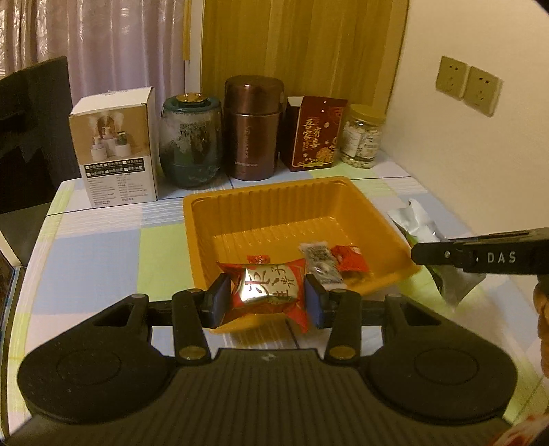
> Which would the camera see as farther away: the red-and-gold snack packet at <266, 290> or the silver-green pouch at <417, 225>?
silver-green pouch
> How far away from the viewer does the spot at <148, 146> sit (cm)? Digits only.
36.0
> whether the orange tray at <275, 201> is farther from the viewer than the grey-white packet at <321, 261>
Yes.
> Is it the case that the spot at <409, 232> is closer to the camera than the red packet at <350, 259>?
Yes.
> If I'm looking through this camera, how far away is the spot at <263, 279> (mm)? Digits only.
139
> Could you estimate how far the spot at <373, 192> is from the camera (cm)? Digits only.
51.3
